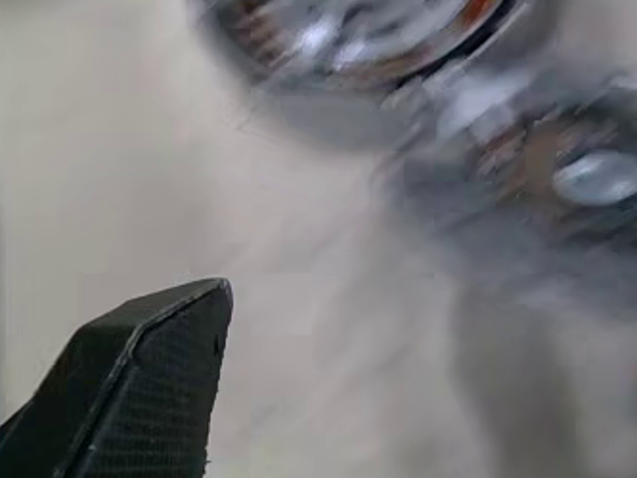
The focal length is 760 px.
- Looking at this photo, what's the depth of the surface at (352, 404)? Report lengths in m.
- 0.173 metres
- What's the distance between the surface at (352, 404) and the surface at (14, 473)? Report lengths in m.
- 0.115 metres
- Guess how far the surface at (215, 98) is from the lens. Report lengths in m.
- 0.221 metres
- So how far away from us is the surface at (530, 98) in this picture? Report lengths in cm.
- 16.9 centimetres
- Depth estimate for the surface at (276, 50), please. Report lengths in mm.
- 205 millimetres
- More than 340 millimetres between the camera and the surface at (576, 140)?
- nope
